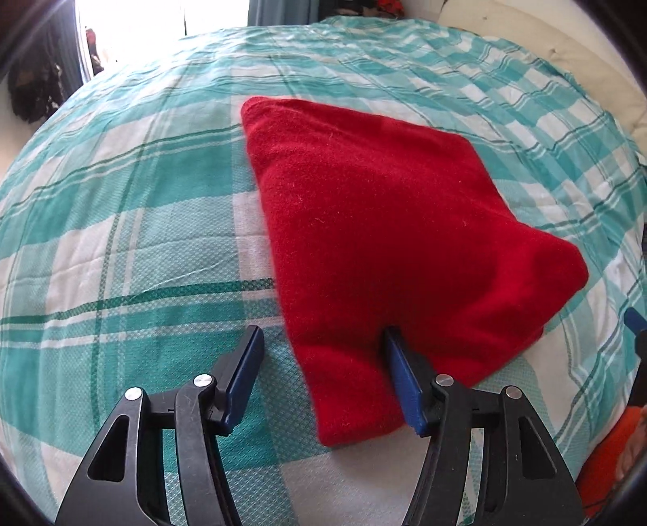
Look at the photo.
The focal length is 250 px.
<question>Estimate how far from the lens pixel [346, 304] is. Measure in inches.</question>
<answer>4.3 in</answer>
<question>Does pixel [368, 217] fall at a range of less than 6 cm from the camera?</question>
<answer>Nope</answer>
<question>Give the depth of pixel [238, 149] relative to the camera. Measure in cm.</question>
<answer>18.8 cm</answer>
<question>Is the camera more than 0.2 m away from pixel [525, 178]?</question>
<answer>Yep</answer>
